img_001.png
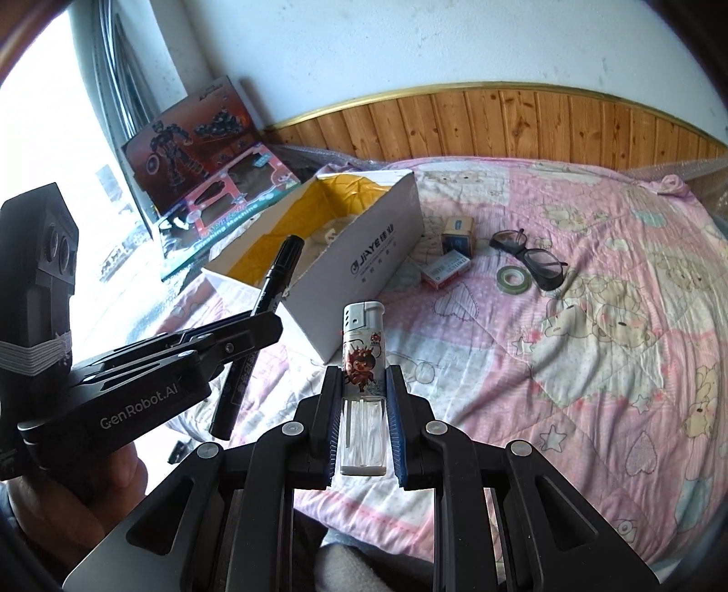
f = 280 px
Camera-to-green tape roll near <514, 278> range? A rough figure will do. 0.35 meters
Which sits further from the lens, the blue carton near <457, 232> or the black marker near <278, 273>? the blue carton
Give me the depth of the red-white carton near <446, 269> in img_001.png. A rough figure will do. 0.39 meters
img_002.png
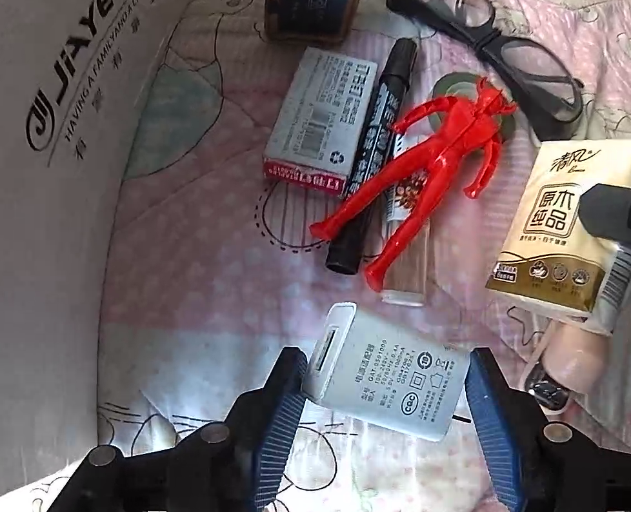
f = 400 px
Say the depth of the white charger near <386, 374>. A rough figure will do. 0.10 meters
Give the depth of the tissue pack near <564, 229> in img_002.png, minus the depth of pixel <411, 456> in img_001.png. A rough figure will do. 0.05 meters
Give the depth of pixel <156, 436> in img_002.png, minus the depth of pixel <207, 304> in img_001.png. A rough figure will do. -0.41 meters
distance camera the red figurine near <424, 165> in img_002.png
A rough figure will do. 0.16 meters
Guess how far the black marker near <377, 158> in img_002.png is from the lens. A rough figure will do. 0.17 meters
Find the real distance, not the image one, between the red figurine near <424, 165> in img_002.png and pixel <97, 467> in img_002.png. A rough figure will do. 0.16 meters
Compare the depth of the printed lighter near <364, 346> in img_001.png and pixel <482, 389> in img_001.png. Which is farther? pixel <482, 389> in img_001.png
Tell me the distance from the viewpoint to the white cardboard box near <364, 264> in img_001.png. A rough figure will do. 0.37 meters
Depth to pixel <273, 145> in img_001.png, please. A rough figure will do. 0.87 meters
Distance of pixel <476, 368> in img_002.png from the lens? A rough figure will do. 0.10 meters
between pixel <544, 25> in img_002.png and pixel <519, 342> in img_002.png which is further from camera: pixel <544, 25> in img_002.png
